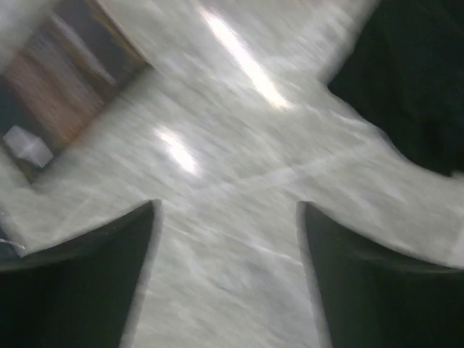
> Pulling the black cloth near (x=400, y=77) to centre it in the picture: is the leading edge its left or right side?
Options: right | left
left
> Which half of the frame is the worse place to drop a tool that must not touch the dark book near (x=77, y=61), left or right?
Options: left | right
left
> Suppose the dark book gets nudged to the right in the picture; would it end up more centred?
Options: yes | no
yes
